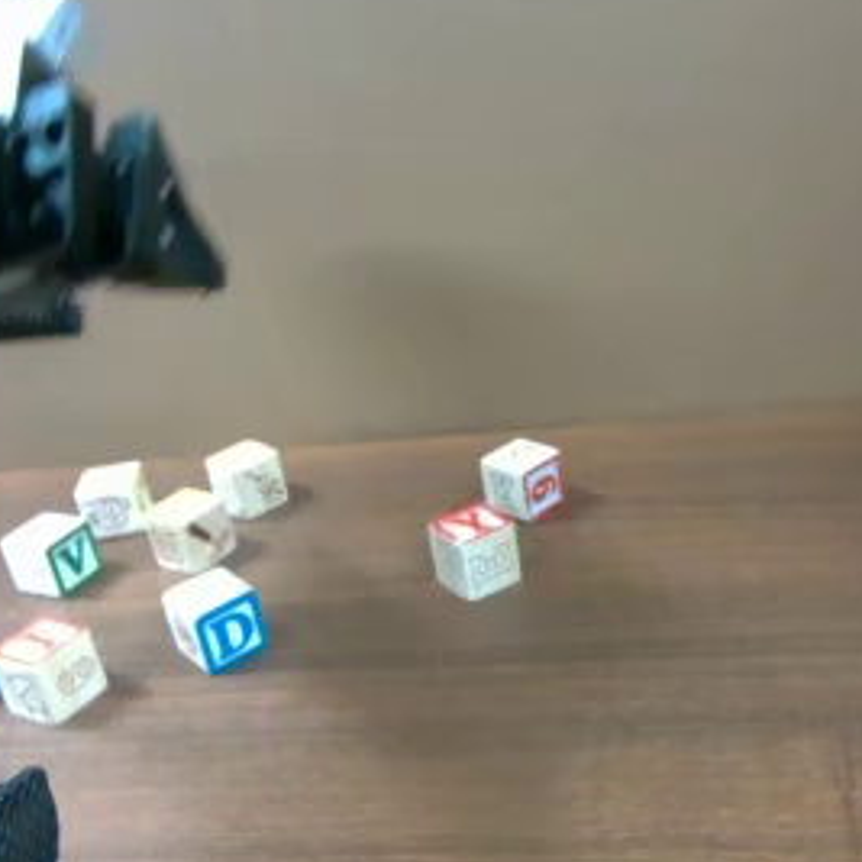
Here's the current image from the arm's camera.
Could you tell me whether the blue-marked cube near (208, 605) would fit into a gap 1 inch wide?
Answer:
no
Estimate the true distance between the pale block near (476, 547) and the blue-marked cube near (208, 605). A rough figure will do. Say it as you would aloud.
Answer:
five inches
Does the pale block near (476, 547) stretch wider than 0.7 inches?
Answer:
yes
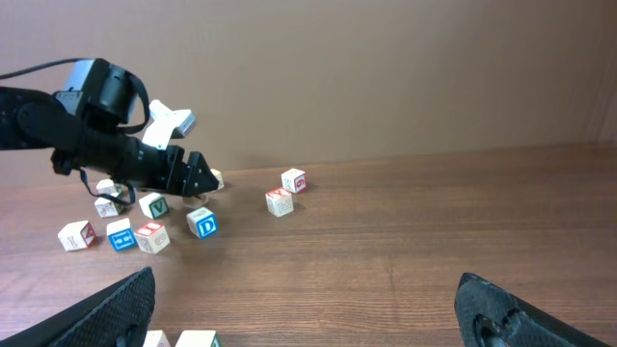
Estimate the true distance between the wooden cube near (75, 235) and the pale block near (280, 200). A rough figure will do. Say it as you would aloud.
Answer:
twelve inches
